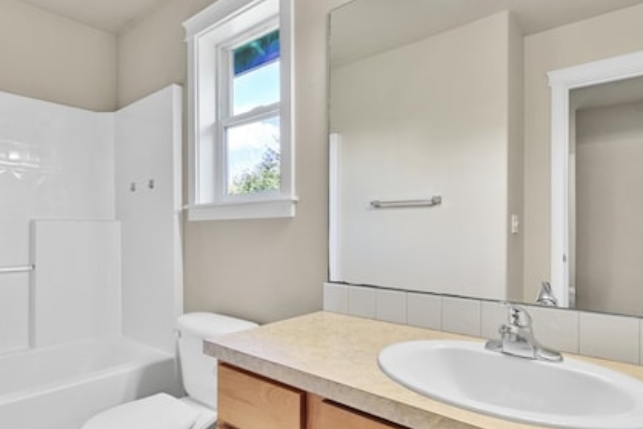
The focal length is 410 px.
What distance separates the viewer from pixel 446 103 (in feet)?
4.37

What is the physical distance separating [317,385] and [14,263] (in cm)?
221

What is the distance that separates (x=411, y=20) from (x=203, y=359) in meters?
1.53

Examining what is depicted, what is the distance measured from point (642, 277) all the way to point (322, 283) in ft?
2.99

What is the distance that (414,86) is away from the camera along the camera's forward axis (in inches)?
55.1

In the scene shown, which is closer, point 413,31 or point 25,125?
point 413,31

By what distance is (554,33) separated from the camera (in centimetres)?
119

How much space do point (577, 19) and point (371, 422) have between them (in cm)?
110

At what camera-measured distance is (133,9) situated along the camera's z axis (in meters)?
2.44

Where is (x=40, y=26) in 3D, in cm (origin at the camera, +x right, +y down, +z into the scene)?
(-176, -117, 235)

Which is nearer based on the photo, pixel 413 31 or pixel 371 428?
pixel 371 428

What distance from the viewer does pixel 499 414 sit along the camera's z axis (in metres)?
0.70

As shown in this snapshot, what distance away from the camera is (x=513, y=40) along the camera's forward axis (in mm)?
1246

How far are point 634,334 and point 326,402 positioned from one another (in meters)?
0.73

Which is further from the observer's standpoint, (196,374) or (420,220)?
(196,374)

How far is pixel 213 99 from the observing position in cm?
215

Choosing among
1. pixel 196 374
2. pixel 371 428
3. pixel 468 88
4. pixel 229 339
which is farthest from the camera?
pixel 196 374

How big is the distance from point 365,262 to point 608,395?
74cm

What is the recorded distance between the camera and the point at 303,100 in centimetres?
166

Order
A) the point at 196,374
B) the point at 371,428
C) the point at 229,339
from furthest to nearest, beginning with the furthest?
the point at 196,374 > the point at 229,339 > the point at 371,428

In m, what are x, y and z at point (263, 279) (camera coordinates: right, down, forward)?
(-0.27, 0.29, 1.80)

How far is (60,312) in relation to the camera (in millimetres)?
2288

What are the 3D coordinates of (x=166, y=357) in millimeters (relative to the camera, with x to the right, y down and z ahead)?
(-856, 787, 2102)
